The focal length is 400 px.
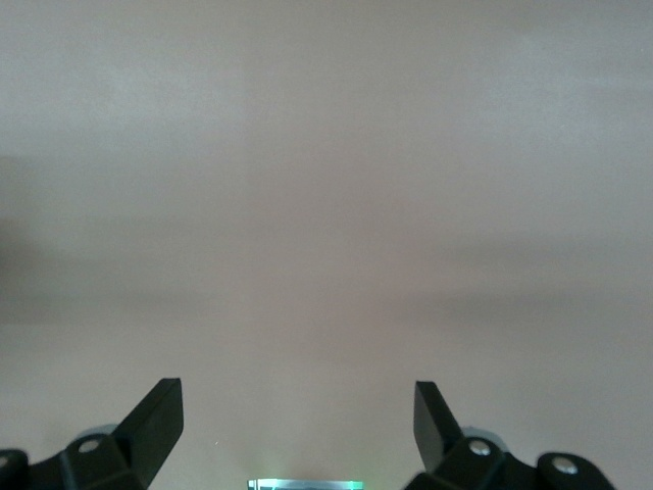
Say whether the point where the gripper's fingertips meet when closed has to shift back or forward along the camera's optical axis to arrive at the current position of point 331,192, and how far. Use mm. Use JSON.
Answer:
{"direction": "forward", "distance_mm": 381}

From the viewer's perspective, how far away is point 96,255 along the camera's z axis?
57.1cm

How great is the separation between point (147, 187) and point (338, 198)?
265 mm

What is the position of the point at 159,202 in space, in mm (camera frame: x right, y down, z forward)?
(-237, -62, 551)

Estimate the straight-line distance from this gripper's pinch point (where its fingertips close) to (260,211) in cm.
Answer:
41.2

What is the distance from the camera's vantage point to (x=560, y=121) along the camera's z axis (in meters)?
0.518

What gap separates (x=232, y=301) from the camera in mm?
585

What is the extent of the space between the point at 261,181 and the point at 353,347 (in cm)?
28.2

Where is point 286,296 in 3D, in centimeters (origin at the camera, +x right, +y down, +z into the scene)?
(-6.3, 7.3, 58.2)

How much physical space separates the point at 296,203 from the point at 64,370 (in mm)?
456

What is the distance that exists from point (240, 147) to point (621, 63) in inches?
19.88

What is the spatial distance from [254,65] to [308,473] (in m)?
0.635

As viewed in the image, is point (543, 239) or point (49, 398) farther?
point (49, 398)

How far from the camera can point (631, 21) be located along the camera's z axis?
0.489m

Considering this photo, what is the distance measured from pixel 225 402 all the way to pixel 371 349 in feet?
0.816

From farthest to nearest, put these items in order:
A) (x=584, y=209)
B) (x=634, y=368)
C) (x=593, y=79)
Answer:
(x=634, y=368), (x=584, y=209), (x=593, y=79)

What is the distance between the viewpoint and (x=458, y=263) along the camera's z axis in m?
0.566

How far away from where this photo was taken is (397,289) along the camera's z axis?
1.893 ft

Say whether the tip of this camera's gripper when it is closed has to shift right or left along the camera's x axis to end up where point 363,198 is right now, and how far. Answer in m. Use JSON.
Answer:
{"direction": "right", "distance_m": 0.059}

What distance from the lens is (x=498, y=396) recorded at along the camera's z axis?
2.026 feet

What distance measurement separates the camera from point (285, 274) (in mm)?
574

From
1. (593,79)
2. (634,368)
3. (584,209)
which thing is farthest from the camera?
(634,368)

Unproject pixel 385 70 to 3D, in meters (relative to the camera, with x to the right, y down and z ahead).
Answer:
(0.072, -0.226, 0.506)

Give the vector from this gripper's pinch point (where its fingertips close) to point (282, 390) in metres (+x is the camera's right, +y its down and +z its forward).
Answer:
(-0.063, 0.167, 0.456)

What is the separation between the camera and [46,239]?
566 mm

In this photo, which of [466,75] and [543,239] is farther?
[543,239]
